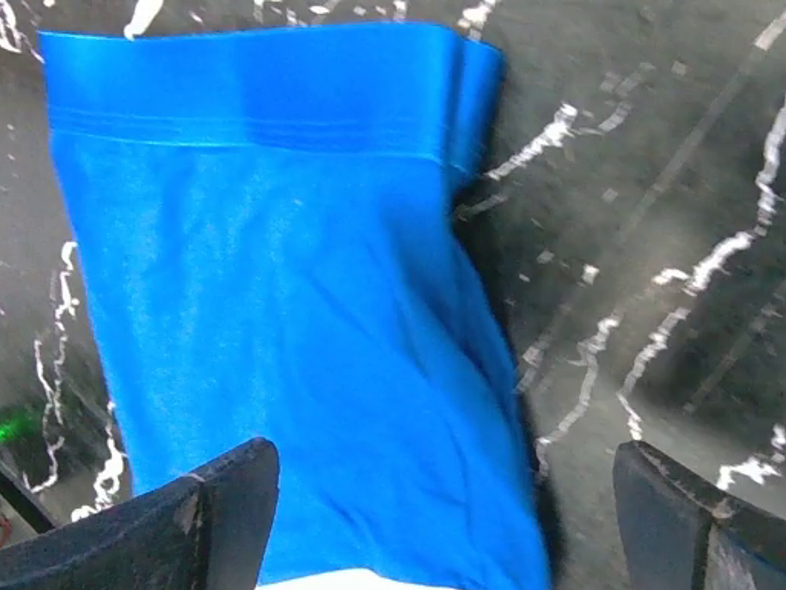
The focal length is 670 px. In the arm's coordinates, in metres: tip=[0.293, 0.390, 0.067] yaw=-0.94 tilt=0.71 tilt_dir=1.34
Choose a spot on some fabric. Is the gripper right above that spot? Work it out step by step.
Fabric: pixel (267, 152)
Going straight down, the gripper lands at: (530, 385)
Offset right in the image ≈ -0.080 m
Offset up in the image ≈ 0.062 m
Image right, in the arm's axes = (cos(yaw), sin(yaw)) = (cos(-0.94), sin(-0.94)) = (0.590, -0.808)
Image up, in the arm's axes = (-sin(yaw), cos(yaw)) = (0.808, 0.590)
Move = offset right × image right + offset up × image up = -0.080 × (0.590, -0.808) + 0.062 × (0.808, 0.590) = (0.003, 0.101) m
Goal = tip + move = (0.293, 0.390) + (0.003, 0.101) = (0.296, 0.491) m
Length of the move = √(0.003² + 0.101²) = 0.101 m
Lined up (within 0.02 m)? 0.101 ≥ 0.02, so no
